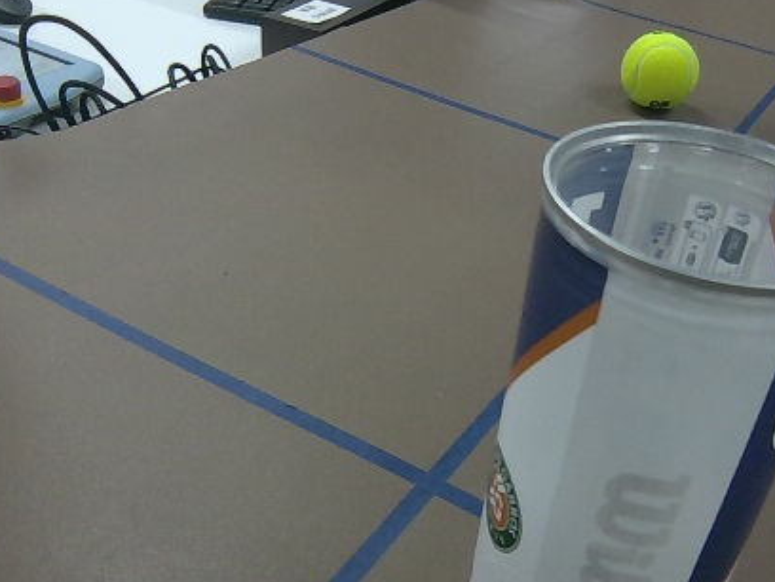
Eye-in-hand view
width of the yellow-green tennis ball located at (x=658, y=61) ... 6.7 cm
the can located at (x=686, y=274) or the yellow-green tennis ball located at (x=658, y=61) in front ... the can
distance the can located at (x=686, y=274) to the yellow-green tennis ball located at (x=658, y=61) ... 65.8 cm
